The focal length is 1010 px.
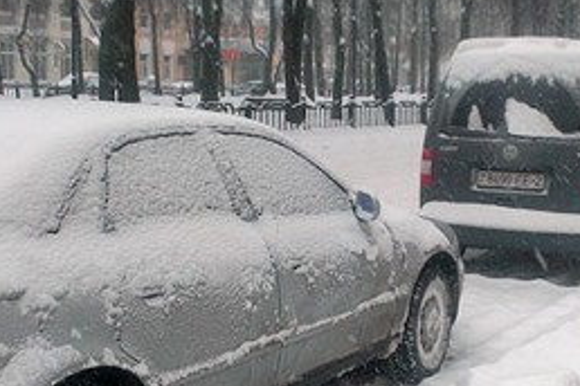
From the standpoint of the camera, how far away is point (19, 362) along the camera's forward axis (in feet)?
10.1

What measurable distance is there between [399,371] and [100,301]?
7.83 feet

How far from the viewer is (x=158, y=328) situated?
11.7 feet

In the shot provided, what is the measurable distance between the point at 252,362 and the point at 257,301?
25 centimetres

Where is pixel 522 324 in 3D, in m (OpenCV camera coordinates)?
(1.54, 0.87, 6.55)

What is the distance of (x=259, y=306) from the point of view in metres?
4.07

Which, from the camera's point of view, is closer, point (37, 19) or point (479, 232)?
point (479, 232)

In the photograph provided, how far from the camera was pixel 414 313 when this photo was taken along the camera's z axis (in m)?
5.30

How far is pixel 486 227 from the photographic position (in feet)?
25.7

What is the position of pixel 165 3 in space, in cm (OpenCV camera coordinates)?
(-693, -1066, 5719)

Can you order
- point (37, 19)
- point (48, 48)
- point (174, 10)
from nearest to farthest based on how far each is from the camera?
1. point (174, 10)
2. point (37, 19)
3. point (48, 48)

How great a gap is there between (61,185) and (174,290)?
543 millimetres

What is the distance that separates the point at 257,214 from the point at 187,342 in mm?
760

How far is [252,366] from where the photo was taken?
407 centimetres

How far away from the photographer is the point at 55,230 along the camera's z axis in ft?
11.0

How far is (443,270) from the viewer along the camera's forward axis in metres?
5.67

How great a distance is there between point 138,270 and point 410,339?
2.14 meters

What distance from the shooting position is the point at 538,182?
7738mm

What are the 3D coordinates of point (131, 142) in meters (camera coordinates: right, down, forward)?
(-0.59, -0.19, 3.84)

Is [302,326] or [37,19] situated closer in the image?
[302,326]

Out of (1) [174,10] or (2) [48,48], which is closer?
(1) [174,10]

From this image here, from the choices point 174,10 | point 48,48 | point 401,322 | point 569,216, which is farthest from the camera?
point 48,48

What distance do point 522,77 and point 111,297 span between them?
16.8ft
